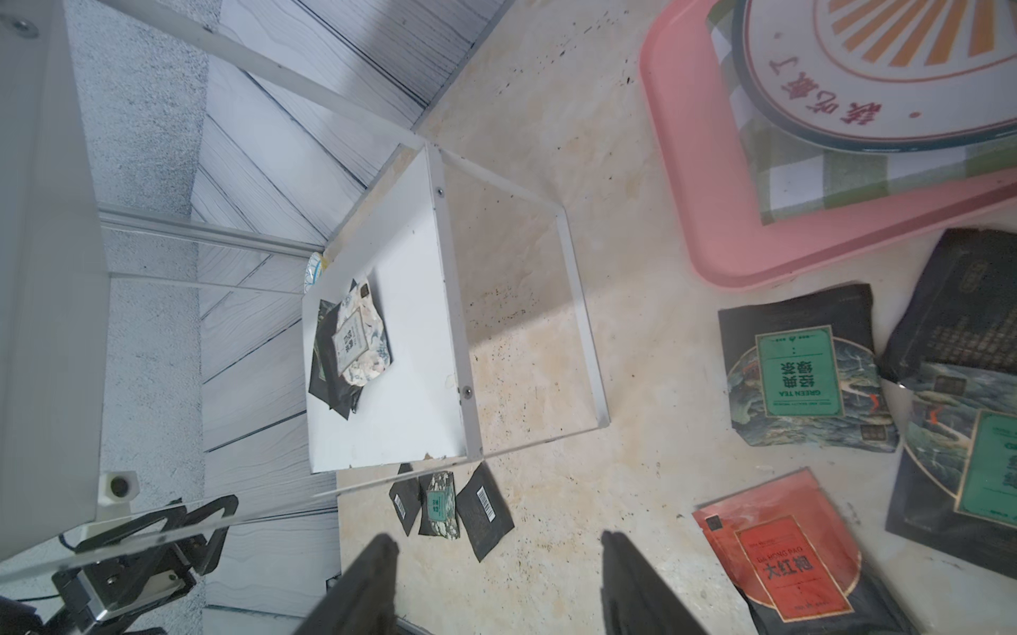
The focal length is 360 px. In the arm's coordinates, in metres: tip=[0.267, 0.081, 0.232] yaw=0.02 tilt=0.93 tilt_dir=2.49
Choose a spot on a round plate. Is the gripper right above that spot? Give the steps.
Round plate: at (870, 75)
Going straight down, the gripper lands at: (732, 433)
Offset right in the image ≈ 0.072 m
Offset up in the image ≈ 0.188 m
Image right, in the arm's axes = (cos(yaw), sin(yaw)) = (cos(0.02), sin(0.02)) = (1.000, 0.020)
Image up, in the arm's axes = (-sin(yaw), cos(yaw)) = (-0.020, 1.000)
Move = offset right × image right + offset up × image up = 0.072 × (1.000, 0.020) + 0.188 × (-0.020, 1.000) = (0.068, 0.189) m
New position = tip + move = (0.267, 0.081) + (0.068, 0.189) = (0.335, 0.270) m
Distance to move = √(0.068² + 0.189²) = 0.201 m
Lined up (within 0.02 m)? 0.201 ≥ 0.02, so no
